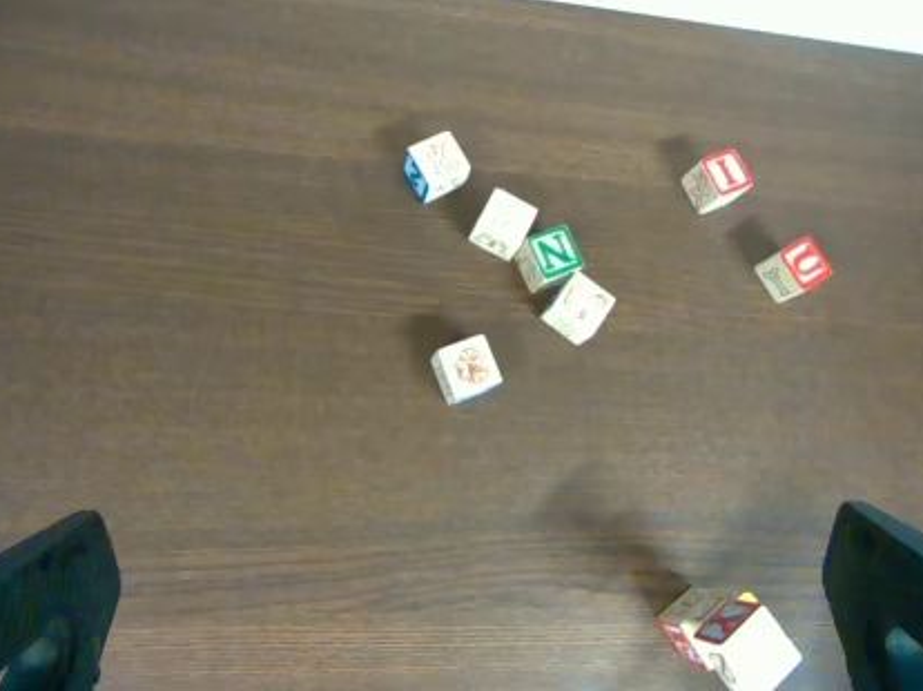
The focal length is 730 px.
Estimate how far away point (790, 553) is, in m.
0.456
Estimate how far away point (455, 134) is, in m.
0.498
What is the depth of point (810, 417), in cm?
48.8
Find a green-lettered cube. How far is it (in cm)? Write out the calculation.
Position in the image: (547, 257)
Edges: (520, 272), (575, 244)
Size in pixels = sqrt((575 - 520)^2 + (272 - 244)^2) = 62 px
True size ≈ 3.9 cm
Distance = focal length * true size / size in pixels = 730 * 3.9 / 62 = 45.9 cm
